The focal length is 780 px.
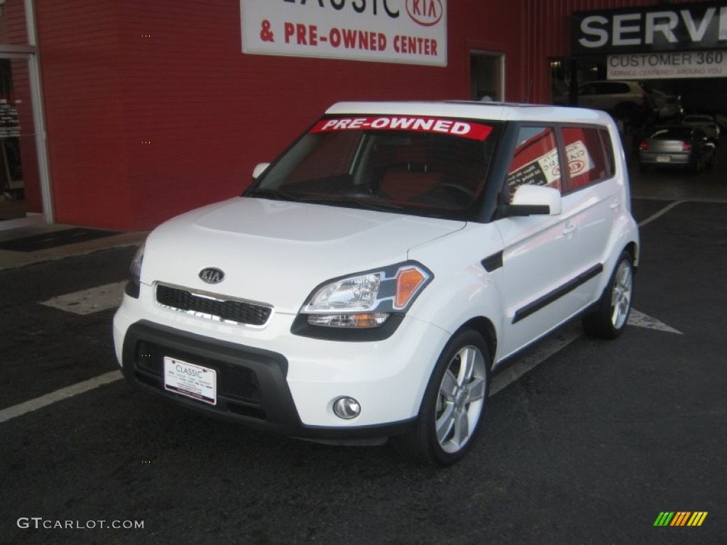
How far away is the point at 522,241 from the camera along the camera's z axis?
4215mm

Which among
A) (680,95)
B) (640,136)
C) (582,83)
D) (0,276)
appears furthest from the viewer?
(680,95)

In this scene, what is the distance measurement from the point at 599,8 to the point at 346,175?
46.7 feet

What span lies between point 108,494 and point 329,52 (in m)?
10.5

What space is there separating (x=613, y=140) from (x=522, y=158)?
67.2 inches

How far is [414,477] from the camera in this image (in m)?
3.64

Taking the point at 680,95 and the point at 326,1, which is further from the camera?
the point at 680,95

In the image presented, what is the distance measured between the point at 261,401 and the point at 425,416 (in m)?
0.72

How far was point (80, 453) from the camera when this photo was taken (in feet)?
12.6

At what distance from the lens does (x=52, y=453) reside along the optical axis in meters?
3.83

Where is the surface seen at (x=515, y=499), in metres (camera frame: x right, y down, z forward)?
(0.67, 1.01, 3.46)

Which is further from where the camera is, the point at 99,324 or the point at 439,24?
the point at 439,24

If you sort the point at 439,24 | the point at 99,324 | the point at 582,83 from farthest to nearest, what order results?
the point at 582,83 → the point at 439,24 → the point at 99,324

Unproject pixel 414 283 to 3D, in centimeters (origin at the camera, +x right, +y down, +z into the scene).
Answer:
(23, 5, 343)

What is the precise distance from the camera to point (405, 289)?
3400 mm

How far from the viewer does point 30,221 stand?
10711 millimetres

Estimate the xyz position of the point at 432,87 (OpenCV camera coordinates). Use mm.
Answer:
(1340, -3618, 15281)

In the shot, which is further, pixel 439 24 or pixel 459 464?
pixel 439 24

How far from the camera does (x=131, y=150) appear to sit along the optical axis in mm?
9961

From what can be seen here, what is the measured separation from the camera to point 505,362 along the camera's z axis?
4.17m

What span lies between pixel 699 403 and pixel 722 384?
0.42m

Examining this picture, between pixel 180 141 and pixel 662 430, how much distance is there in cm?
801

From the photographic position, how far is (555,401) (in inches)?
182
